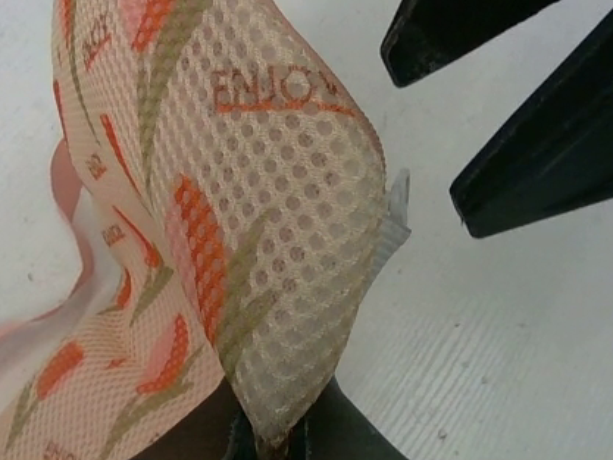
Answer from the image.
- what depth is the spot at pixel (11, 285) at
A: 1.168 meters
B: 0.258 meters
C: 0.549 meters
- B
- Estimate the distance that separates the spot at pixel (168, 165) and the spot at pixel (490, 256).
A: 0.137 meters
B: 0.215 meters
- B
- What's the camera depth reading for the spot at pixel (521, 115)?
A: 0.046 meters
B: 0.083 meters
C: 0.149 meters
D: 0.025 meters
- B
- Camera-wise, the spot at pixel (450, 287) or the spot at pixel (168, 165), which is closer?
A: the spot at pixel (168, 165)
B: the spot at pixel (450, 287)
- A
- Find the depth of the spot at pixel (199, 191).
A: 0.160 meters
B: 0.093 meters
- B
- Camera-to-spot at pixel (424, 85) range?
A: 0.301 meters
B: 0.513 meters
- A
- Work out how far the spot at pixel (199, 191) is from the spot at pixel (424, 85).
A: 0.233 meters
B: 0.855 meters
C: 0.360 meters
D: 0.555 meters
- A
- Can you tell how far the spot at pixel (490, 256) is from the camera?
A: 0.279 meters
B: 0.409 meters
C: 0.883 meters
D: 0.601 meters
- A
